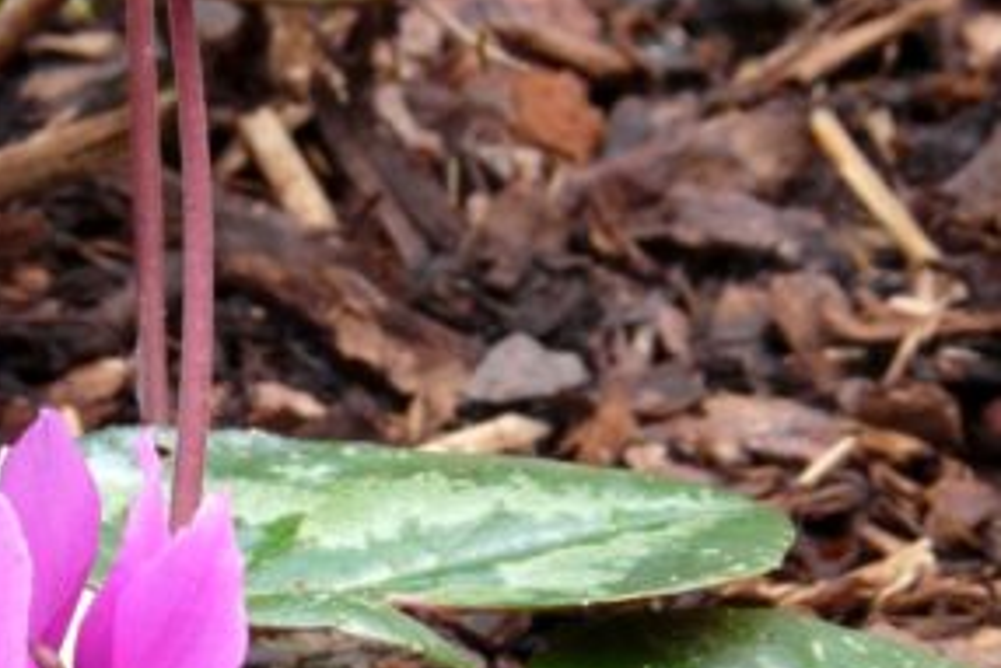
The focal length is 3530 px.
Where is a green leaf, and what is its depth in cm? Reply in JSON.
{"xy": [453, 533], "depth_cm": 24.7}
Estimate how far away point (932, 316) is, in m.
0.370
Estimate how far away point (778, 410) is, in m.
0.358
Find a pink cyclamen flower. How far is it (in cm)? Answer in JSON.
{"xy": [33, 617], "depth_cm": 20.2}
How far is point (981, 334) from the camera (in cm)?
36.4
